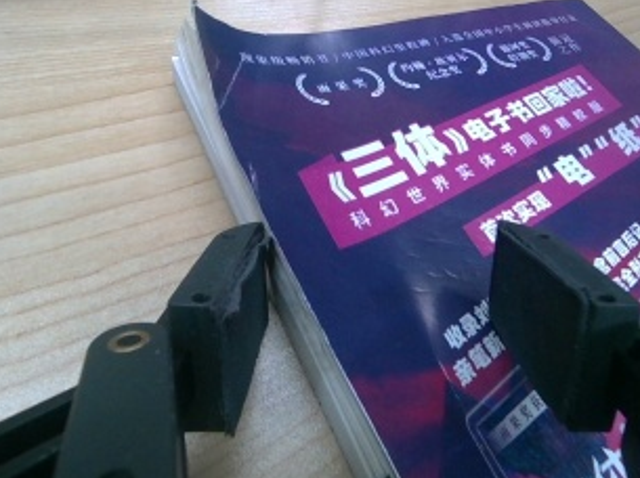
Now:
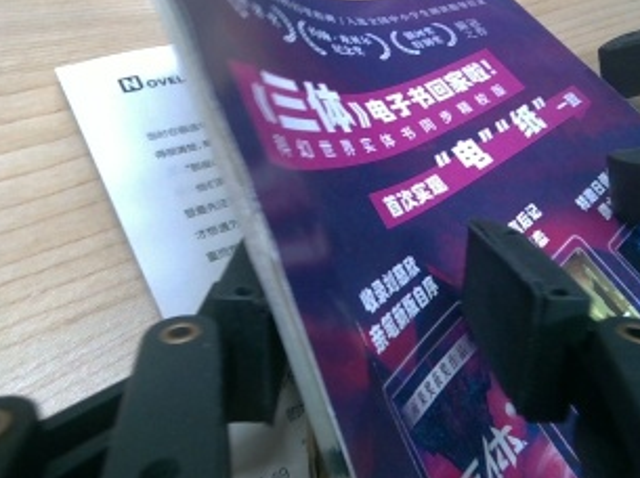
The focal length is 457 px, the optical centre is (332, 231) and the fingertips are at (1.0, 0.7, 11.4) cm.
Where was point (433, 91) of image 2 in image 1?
[531, 105]
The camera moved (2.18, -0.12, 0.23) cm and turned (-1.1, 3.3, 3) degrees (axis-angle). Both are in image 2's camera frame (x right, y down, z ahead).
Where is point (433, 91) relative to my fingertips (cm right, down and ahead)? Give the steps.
Same point in image 1: (531, 105)
Lens distortion: small
Corrected for the turn = (531, 105) rotated by (1.1, -3.3, -3) degrees = (495, 89)
Shift in x = 495 - 433 = 62 px
Pixels from centre = 495 - 332 = 163 px
Depth = (focal length * move right - pixels from centre * move ahead) / shift = (457 * 2.18 - 163 * 0.23) / 62 = (996.26 - 37.49) / 62 = 958.77 / 62 = 15.5 cm
Right of the camera = (x - centre x) * depth / focal length = (433 - 332) * 15.5 / 457 = 3.4 cm
Down from the camera = (y - centre y) * depth / focal length = (91 - 231) * 15.5 / 457 = -4.7 cm
From the fingertips = (right, down, depth) - fingertips = (3.4, -4.7, 15.5) - (1.0, 0.7, 11.4) = (2.4, -5.4, 4.1) cm
Between the fingers? no
